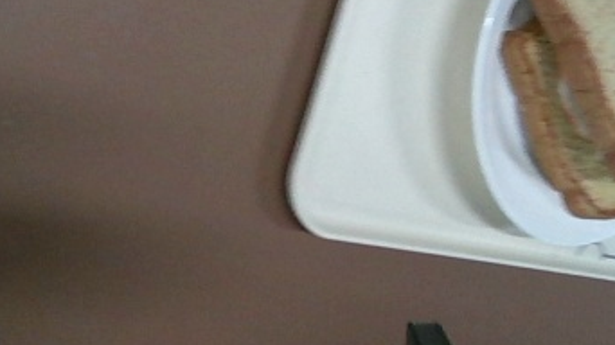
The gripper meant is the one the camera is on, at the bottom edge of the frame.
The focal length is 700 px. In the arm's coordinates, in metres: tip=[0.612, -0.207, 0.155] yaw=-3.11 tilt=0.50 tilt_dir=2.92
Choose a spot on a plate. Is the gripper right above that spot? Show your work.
Plate: at (502, 141)
Where the gripper would land: (52, 152)
Offset right in the image ≈ 0.272 m
Offset up in the image ≈ -0.038 m
Image right, in the arm's axes = (cos(yaw), sin(yaw)) = (cos(-3.11), sin(-3.11)) = (-1.000, -0.032)
Image up, in the arm's axes = (-sin(yaw), cos(yaw)) = (0.032, -1.000)
Move = offset right · image right + offset up · image up = 0.272 · (-1.000, -0.032) + (-0.038) · (0.032, -1.000) = (-0.273, 0.029) m
New position = tip + move = (0.612, -0.207) + (-0.273, 0.029) = (0.339, -0.178) m
Distance to move = √((-0.273)² + 0.029²) = 0.275 m
Lined up (within 0.02 m)? 0.275 ≥ 0.02, so no
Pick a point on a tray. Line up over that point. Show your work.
Tray: at (385, 103)
Where the gripper would land: (52, 152)
Offset right in the image ≈ 0.181 m
Offset up in the image ≈ -0.002 m
Image right, in the arm's axes = (cos(yaw), sin(yaw)) = (cos(-3.11), sin(-3.11)) = (-1.000, -0.032)
Image up, in the arm's axes = (-sin(yaw), cos(yaw)) = (0.032, -1.000)
Move = offset right · image right + offset up · image up = 0.181 · (-1.000, -0.032) + (-0.002) · (0.032, -1.000) = (-0.181, -0.004) m
New position = tip + move = (0.612, -0.207) + (-0.181, -0.004) = (0.431, -0.211) m
Distance to move = √((-0.181)² + (-0.004)²) = 0.181 m
Already lined up (within 0.02 m)? 0.181 ≥ 0.02, so no
